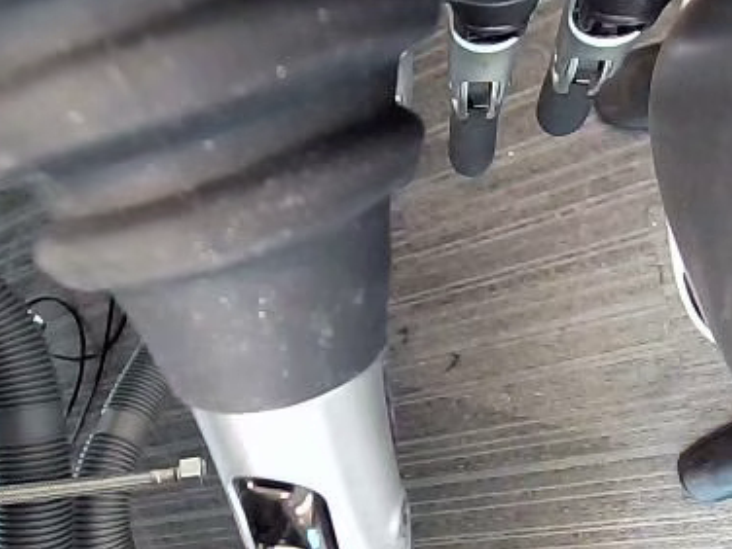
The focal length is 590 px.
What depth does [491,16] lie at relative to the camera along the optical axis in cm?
13.4

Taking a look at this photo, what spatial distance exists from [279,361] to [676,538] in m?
0.719

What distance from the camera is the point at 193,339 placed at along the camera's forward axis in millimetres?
52

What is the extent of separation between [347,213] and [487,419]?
0.639 m

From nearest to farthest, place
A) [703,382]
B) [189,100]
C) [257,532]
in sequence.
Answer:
1. [189,100]
2. [257,532]
3. [703,382]

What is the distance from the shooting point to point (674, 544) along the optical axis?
24.40 inches

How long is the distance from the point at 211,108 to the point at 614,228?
0.597 metres

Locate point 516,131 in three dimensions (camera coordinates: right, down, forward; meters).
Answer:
(0.147, -0.138, 0.599)

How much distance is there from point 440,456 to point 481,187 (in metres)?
0.308

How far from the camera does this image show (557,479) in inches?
25.25

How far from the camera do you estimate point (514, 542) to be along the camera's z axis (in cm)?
66.4

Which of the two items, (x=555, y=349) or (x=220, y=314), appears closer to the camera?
(x=220, y=314)

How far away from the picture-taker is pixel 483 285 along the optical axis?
630 mm

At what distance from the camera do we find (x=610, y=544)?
63.7cm

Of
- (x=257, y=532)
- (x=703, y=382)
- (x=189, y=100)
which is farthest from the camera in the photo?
(x=703, y=382)

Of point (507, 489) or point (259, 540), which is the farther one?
point (507, 489)

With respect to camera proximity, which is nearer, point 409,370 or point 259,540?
point 259,540

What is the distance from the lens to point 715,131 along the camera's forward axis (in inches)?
3.73

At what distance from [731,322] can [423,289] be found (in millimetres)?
559

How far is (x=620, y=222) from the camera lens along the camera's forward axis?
582 mm

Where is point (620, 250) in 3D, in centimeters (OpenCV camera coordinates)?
(24.8, -2.2, 58.6)

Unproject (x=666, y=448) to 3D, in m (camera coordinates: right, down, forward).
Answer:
(0.315, 0.183, 0.605)

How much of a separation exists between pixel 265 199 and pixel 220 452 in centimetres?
4.1
